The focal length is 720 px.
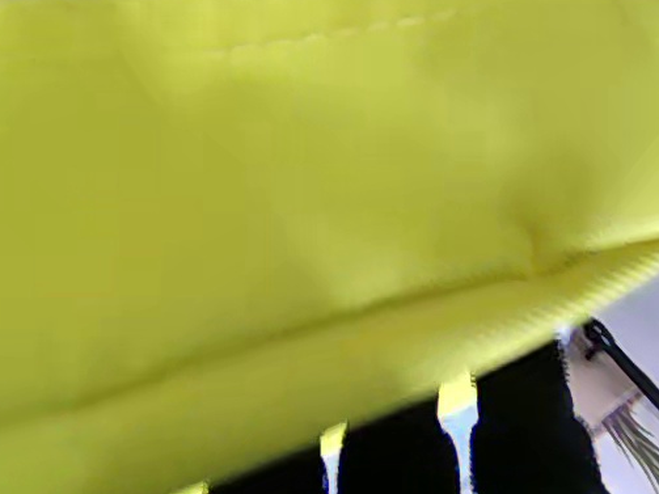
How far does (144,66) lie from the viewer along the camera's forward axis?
0.078 meters

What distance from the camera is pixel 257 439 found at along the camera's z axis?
0.246 feet

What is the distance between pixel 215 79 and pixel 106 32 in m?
0.012

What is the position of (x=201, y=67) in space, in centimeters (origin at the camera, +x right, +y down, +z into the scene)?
(-1.4, -2.0, 7.9)

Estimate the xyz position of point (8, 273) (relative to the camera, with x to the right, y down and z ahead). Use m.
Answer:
(-0.030, 0.002, 0.073)

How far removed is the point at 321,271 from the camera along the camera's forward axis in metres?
0.079

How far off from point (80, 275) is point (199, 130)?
0.019m

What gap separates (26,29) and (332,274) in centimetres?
4.0

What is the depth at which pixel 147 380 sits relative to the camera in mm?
75

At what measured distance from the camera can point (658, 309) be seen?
949mm

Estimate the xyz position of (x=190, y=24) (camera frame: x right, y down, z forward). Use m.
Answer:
(-0.015, -0.024, 0.078)

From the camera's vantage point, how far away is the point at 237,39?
3.15 inches

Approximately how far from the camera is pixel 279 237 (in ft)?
0.256

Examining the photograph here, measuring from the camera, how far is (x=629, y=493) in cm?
79.4

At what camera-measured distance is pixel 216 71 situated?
80 millimetres
